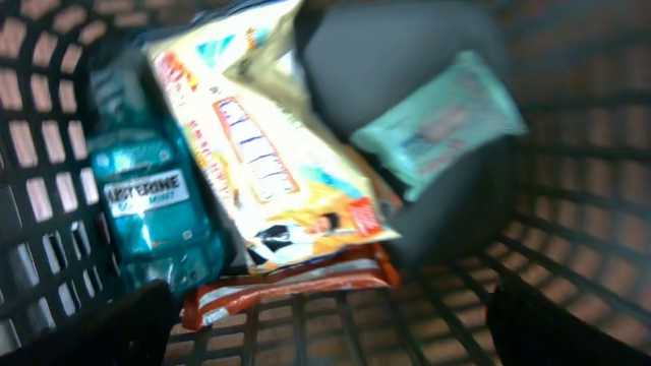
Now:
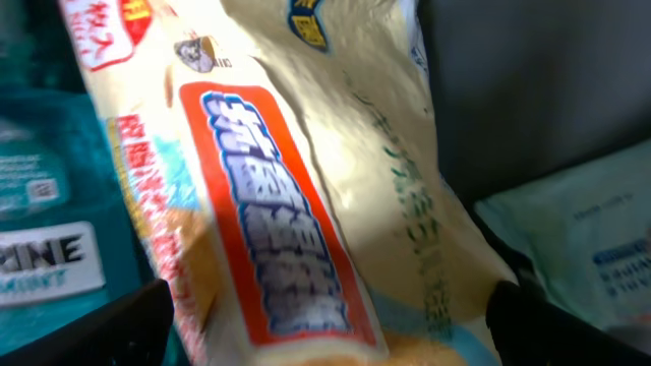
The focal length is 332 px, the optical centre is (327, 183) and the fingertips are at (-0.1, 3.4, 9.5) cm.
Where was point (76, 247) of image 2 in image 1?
[176, 180]
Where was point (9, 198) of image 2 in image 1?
[152, 160]
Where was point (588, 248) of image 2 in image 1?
[397, 142]
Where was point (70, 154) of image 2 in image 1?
[171, 140]
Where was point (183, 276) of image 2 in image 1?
[223, 179]
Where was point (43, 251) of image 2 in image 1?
[165, 183]
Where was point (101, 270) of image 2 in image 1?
[187, 191]
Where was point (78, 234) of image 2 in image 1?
[176, 174]
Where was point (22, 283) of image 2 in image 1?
[158, 197]
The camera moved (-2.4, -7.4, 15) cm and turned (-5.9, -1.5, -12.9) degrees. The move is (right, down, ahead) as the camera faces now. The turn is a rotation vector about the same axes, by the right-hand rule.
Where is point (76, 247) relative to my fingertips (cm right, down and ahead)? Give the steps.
In image 1: (176, 180)
Lens distortion: small
Corrected for the turn = (176, 180) rotated by (5.9, 1.5, 12.9) degrees = (193, 113)
Parallax in y = 113 - 247 = -134 px
Pixels from centre = 113 - 183 = -70 px
Depth = (focal length * move down - pixels from centre * move ahead) / parallax = (332 * (-7.4) - (-70) * 15) / (-134) = (-2456.8 - (-1050)) / (-134) = -1406.8 / (-134) = 10.5 cm
Right of the camera ≈ -8.1 cm
Down from the camera ≈ 2.1 cm
From the fingertips = (right, down, depth) - fingertips = (-8.1, 2.1, 10.5) - (-0.1, 3.4, 9.5) = (-8.0, -1.3, 1.0) cm
Between the fingers? no
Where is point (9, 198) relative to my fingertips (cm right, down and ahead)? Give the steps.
In image 1: (152, 160)
Lens distortion: small
Corrected for the turn = (152, 160) rotated by (5.9, 1.5, 12.9) degrees = (173, 88)
Parallax in x = 173 - 9 = 164 px
Pixels from centre = 173 - 327 = -154 px
Depth = (focal length * move right - pixels from centre * move ahead) / parallax = (332 * (-2.4) - (-154) * 15) / 164 = (-796.8 - (-2310)) / 164 = 1513.2 / 164 = 9.2 cm
Right of the camera ≈ -9.0 cm
Down from the camera ≈ 0.4 cm
From the fingertips = (right, down, depth) - fingertips = (-9.0, 0.4, 9.2) - (-0.1, 3.4, 9.5) = (-8.9, -3.0, -0.3) cm
Between the fingers? no
